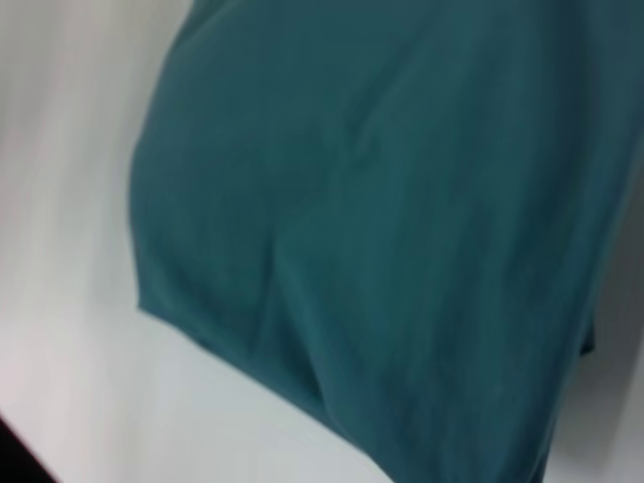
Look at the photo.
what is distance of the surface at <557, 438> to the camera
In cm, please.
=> 21.4
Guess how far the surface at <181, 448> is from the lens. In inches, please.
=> 14.8
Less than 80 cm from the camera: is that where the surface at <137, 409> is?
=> yes
